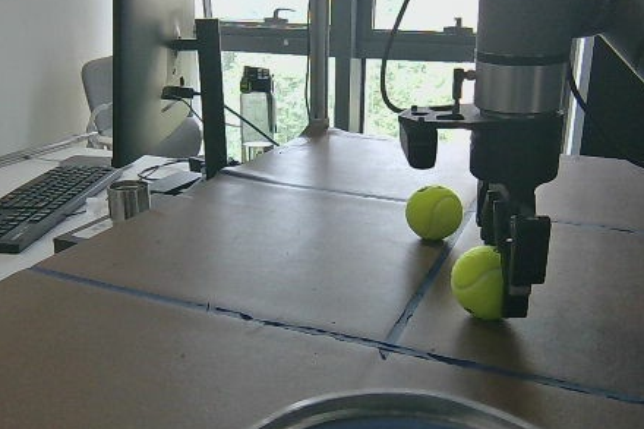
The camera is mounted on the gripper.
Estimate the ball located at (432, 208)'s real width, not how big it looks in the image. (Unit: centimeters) 6.5
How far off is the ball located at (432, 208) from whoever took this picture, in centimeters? 79.4
